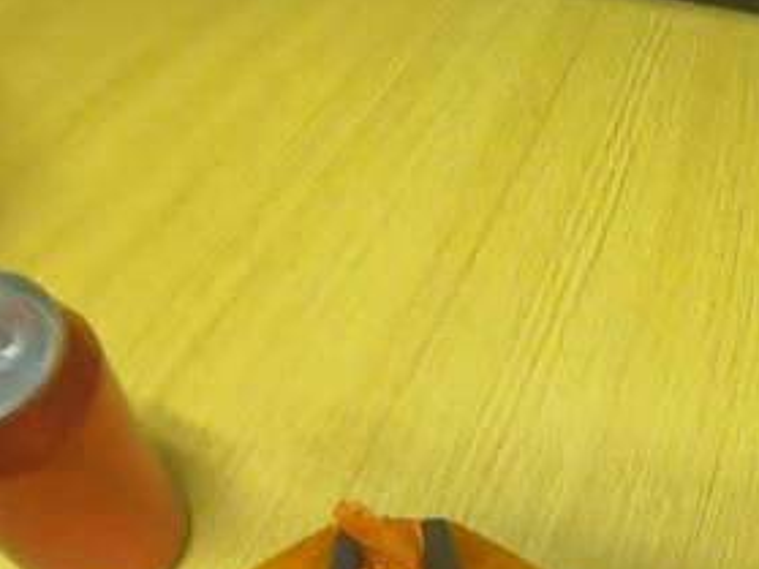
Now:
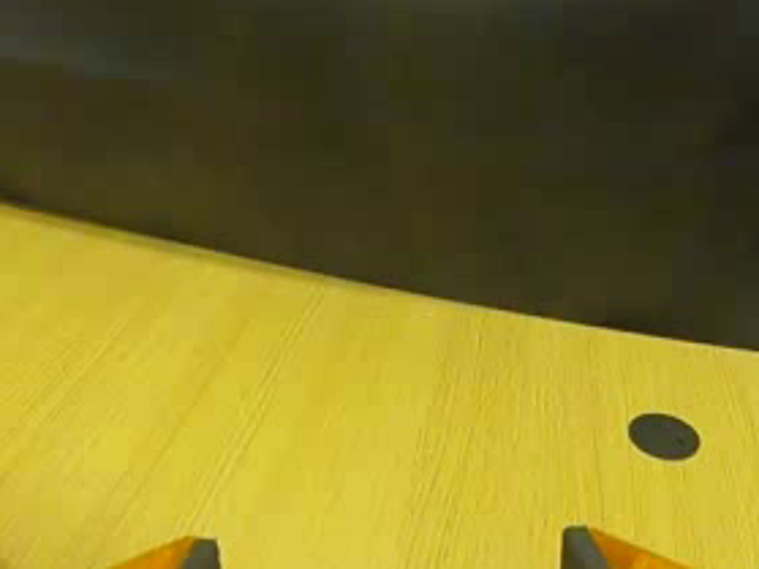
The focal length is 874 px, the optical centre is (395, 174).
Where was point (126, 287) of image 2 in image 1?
[406, 26]
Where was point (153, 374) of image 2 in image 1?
[455, 138]
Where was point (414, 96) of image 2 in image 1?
out of view
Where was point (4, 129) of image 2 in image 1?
out of view
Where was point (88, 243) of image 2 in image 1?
out of view
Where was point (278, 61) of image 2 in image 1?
out of view
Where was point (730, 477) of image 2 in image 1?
out of view
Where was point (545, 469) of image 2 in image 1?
out of view
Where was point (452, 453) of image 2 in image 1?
out of view
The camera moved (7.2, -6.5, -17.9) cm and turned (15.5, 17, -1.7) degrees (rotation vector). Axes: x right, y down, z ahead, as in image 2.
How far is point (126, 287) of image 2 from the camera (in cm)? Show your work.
Same point in image 1: (406, 26)
Lens distortion: too large to triangulate
Depth ≈ 66.4 cm
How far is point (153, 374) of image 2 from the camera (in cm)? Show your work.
Same point in image 1: (455, 138)
Lens distortion: too large to triangulate
Depth ≈ 56.7 cm
